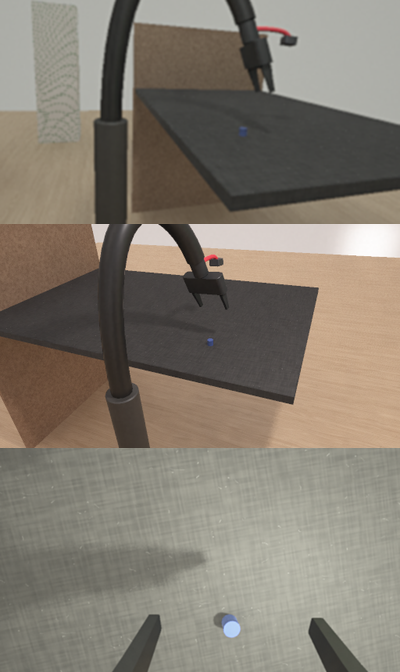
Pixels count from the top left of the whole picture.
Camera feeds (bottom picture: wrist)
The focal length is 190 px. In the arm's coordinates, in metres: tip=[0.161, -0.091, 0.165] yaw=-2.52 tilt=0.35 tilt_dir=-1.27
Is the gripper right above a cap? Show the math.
Cap: at (231, 626)
Spot straight below the gripper: (217, 580)
Error right in the image ≈ 0.015 m
Error up in the image ≈ -0.051 m
Image right, in the arm's axes = (cos(yaw), sin(yaw)) = (cos(-2.52), sin(-2.52)) = (-0.813, -0.582)
Image up, in the arm's axes = (-sin(yaw), cos(yaw)) = (0.582, -0.813)
Move = error right × image right + error up × image up = 0.015 × (-0.813, -0.582) + (-0.051) × (0.582, -0.813) = (-0.042, 0.033) m
New position = tip + move = (0.161, -0.091) + (-0.042, 0.033) = (0.119, -0.058) m
Length of the move = √((-0.042)² + 0.033²) = 0.053 m
Lined up (within 0.02 m)? 0.053 ≥ 0.02, so no
